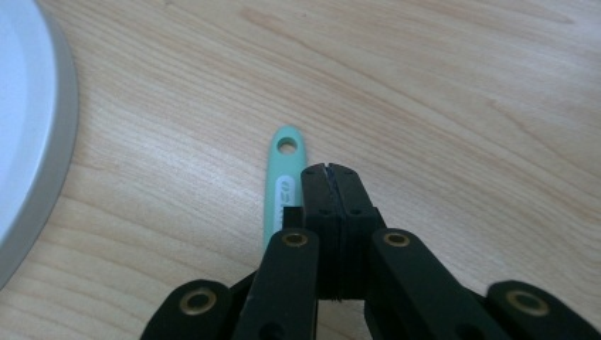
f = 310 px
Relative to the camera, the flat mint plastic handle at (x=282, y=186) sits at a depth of 10 centimeters.
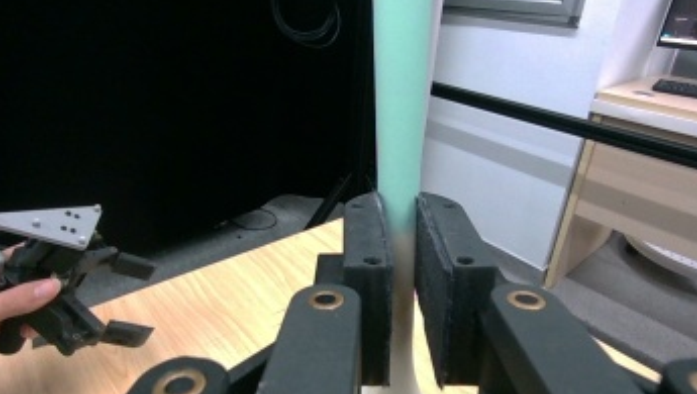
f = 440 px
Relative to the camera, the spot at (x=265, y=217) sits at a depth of 188 centimeters.
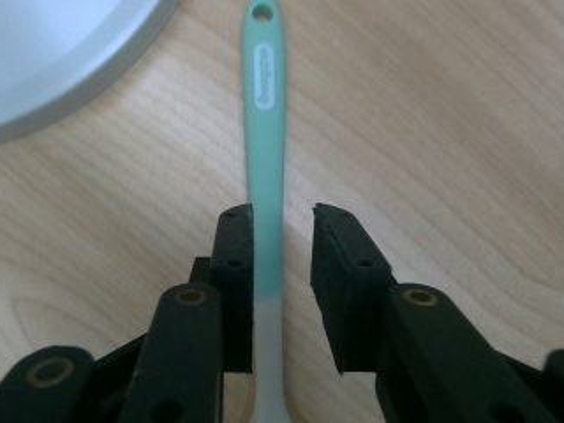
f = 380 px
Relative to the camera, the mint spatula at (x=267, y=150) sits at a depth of 14 centimeters.
